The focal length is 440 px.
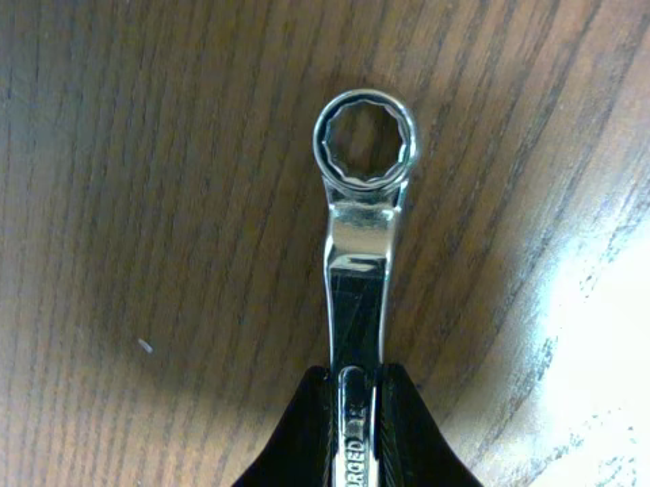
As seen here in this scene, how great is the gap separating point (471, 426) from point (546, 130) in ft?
0.210

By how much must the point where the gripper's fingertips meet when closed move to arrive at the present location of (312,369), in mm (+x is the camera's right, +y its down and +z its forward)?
(-7, -9, -4)

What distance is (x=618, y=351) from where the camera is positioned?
8.3 centimetres

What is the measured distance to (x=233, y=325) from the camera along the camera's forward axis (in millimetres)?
104

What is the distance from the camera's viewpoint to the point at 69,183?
10.6cm

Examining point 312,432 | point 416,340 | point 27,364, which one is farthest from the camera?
point 27,364

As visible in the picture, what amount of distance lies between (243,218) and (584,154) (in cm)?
6.8

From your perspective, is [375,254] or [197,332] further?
[197,332]

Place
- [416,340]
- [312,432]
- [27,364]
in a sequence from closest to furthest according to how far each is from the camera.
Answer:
[312,432] < [416,340] < [27,364]

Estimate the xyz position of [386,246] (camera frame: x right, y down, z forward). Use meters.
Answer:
(0.012, 0.001, 0.085)

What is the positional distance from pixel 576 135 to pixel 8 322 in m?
0.143

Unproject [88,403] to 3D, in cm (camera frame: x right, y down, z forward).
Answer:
(-6.4, 4.3, 12.2)

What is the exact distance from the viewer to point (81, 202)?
0.106 meters

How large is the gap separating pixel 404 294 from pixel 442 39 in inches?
1.94

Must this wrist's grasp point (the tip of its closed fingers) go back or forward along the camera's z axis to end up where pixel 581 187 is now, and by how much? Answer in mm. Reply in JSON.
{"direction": "back", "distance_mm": 17}

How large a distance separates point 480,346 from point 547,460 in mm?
30

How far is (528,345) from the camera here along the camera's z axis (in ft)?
0.286

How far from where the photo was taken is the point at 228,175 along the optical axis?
94mm

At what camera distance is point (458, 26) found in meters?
0.076

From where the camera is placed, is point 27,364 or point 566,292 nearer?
point 566,292

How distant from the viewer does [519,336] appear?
0.286ft

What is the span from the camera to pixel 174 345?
0.109 meters

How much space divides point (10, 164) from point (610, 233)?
0.435 ft

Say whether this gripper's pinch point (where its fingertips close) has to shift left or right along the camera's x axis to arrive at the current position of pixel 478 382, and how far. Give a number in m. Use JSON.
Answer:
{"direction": "right", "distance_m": 0.028}

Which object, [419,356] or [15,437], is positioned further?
[15,437]

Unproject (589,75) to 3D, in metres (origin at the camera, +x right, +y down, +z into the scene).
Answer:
(0.046, -0.029, 0.073)

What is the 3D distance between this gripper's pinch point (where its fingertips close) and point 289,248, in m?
0.036
